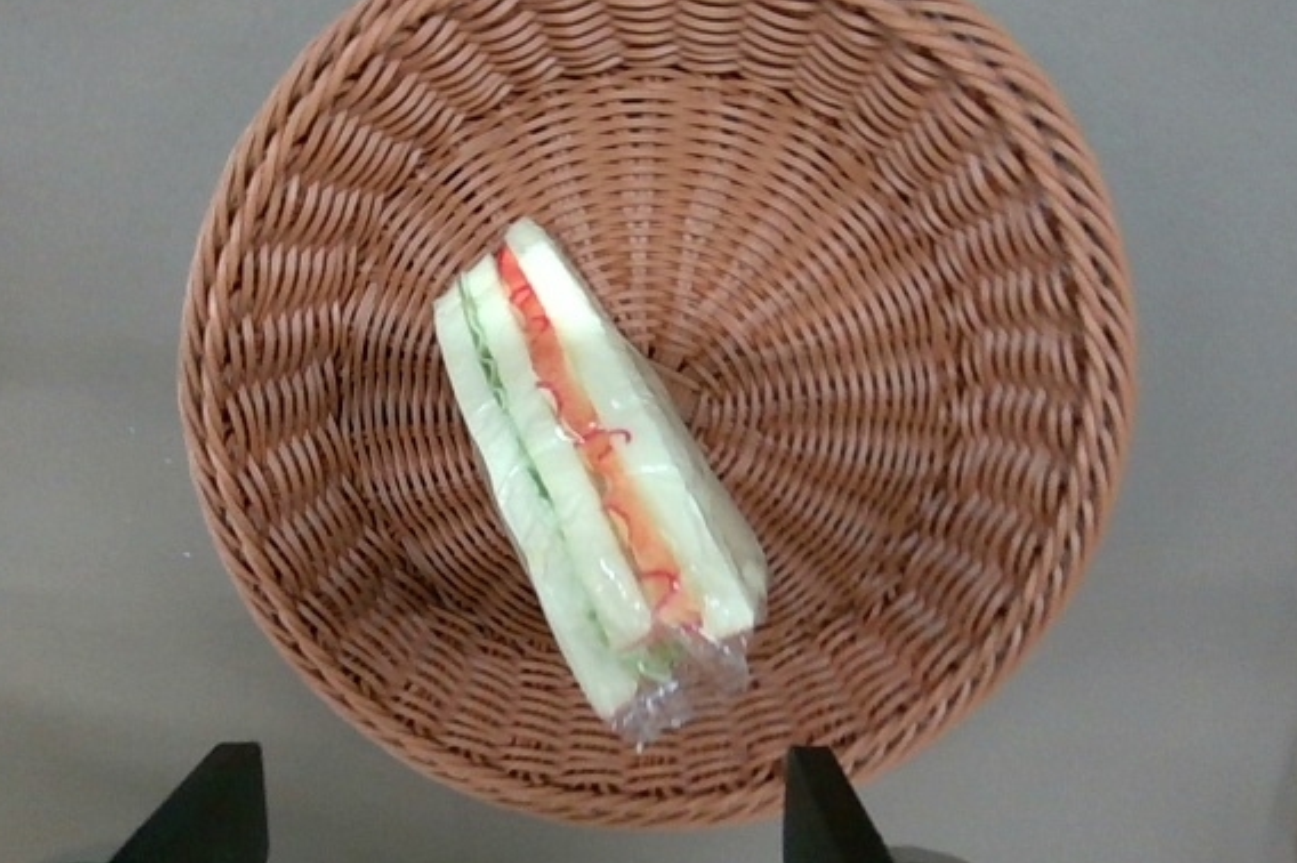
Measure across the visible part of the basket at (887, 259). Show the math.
Physical size ~ 28.7 cm
Edges: (181, 370), (1131, 370)
Size in pixels = 1131 - 181 = 950 px
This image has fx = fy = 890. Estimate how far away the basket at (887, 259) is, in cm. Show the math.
Depth = focal length * physical size / size in pixels = 890 * 28.7 / 950 = 26.9 cm
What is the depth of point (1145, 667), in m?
0.353
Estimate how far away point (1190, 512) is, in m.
0.334
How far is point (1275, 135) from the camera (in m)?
0.294
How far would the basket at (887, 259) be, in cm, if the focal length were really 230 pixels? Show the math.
Depth = focal length * physical size / size in pixels = 230 * 28.7 / 950 = 6.9 cm
